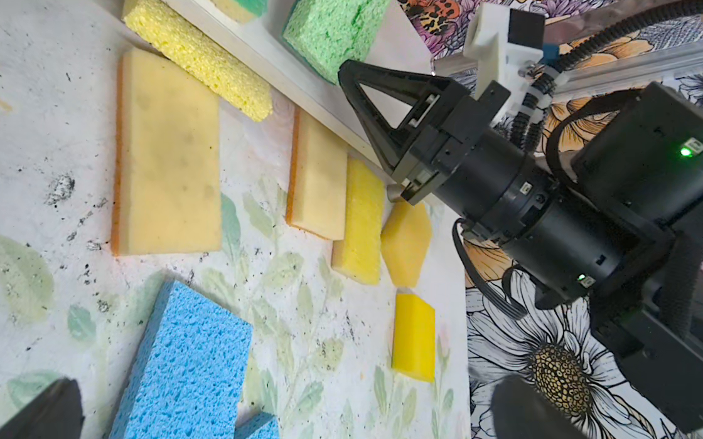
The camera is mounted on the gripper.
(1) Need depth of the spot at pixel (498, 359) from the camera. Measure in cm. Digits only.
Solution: 86.5
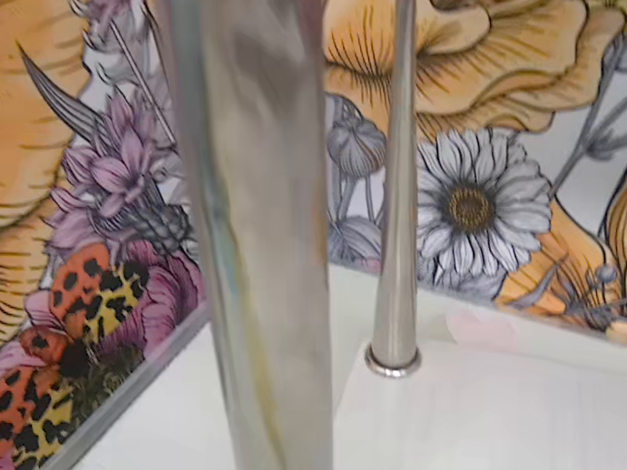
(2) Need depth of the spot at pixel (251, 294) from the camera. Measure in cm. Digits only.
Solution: 10.7
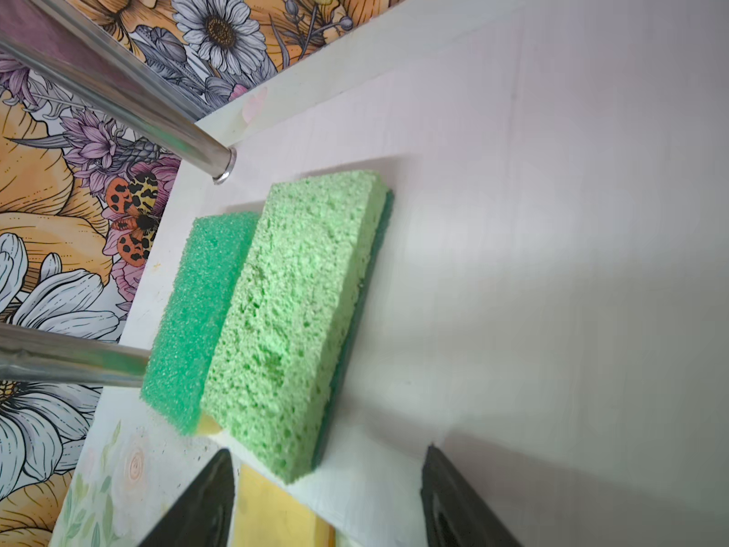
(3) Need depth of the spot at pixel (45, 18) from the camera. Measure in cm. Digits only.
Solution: 15.7
